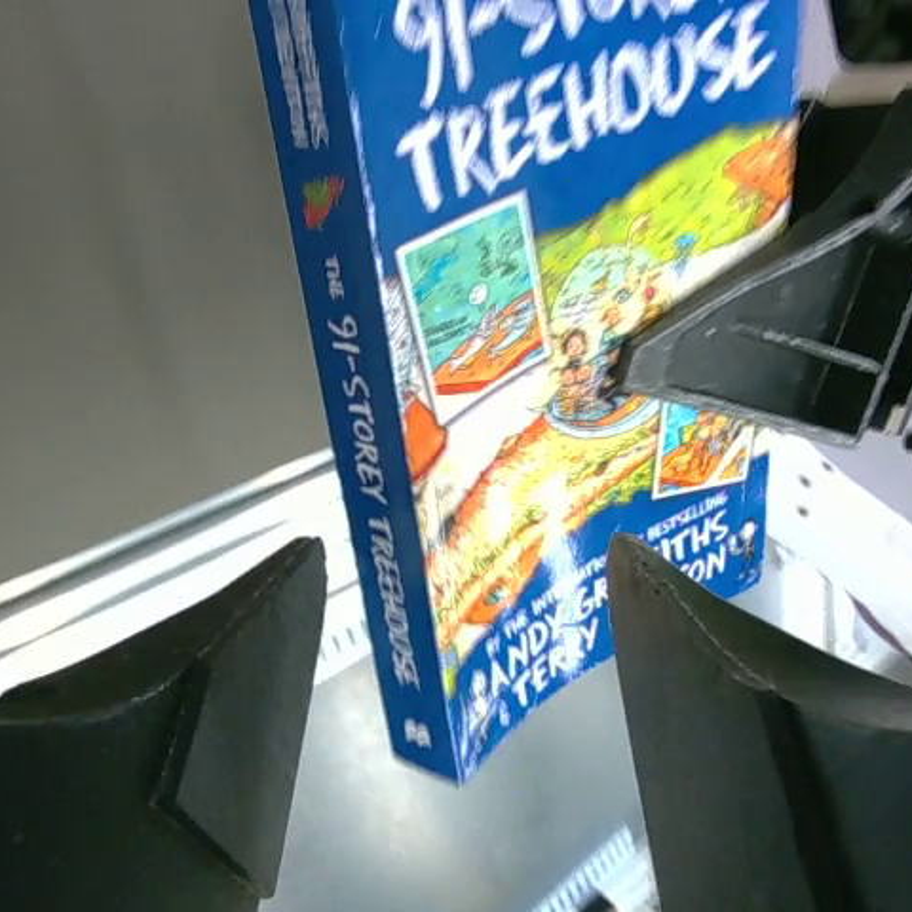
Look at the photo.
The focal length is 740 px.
Operator: From the tips of the fingers, how far is it to the blue book? Report lengths in inches. Just the number.
Robot: 3
